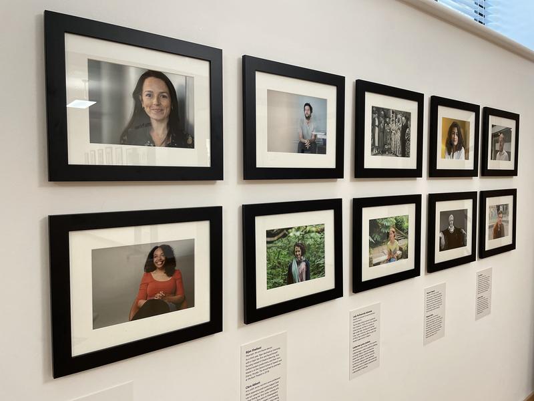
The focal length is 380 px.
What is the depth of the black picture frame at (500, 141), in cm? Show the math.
Edges: (501, 109), (499, 176)
Actual span ≈ 30.4 cm
Span in the image = sqrt((501 - 499)^2 + (176 - 109)^2) = 67 px
Distance = focal length * actual span / span in the image = 380 * 30.4 / 67 = 172.4 cm
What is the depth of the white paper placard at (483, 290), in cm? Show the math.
Edges: (484, 269), (482, 317)
Actual span ≈ 22.9 cm
Span in the image = sqrt((484 - 482)^2 + (317 - 269)^2) = 48 px
Distance = focal length * actual span / span in the image = 380 * 22.9 / 48 = 181.3 cm
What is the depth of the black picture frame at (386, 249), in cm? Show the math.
Edges: (385, 196), (385, 285)
Actual span ≈ 30.0 cm
Span in the image = 285 - 196 = 89 px
Distance = focal length * actual span / span in the image = 380 * 30.0 / 89 = 128.1 cm
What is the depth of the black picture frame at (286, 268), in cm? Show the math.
Edges: (286, 201), (286, 313)
Actual span ≈ 30.5 cm
Span in the image = 313 - 201 = 112 px
Distance = focal length * actual span / span in the image = 380 * 30.5 / 112 = 103.5 cm
